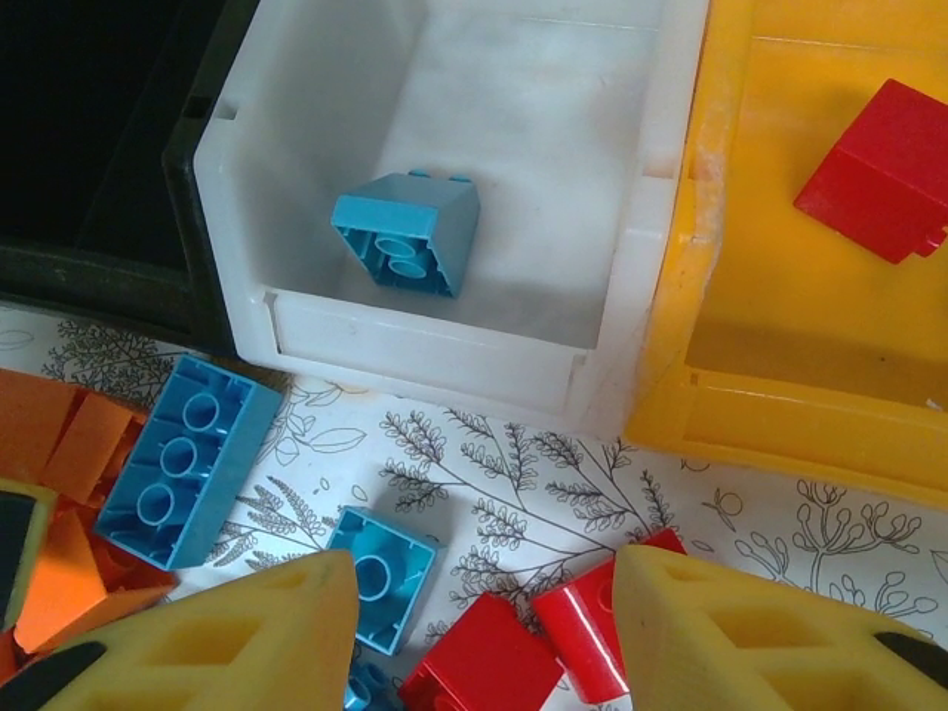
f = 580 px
### Test item: indicate whether the yellow container at [772, 416] is located left or right of the gripper.
Right.

### Along the approach vector, what's the offset from the TCP to the yellow container at [772, 416] in meters?
0.055 meters.

### the move, not forward, that aims the claw at the red lego at [877, 171] in meters?
0.116 meters right and 0.050 meters up.

### Distance and direction, both horizontal and vertical, from the gripper's aim to the white container at [445, 332] in meters?
0.010 meters left and 0.009 meters up.

### The red lego at [877, 171] — how far ahead of the fingertips along the approach axis in meters?
0.103 meters.

### How far must you still advance to be level with the white container at [445, 332] in meters?
0.080 meters.

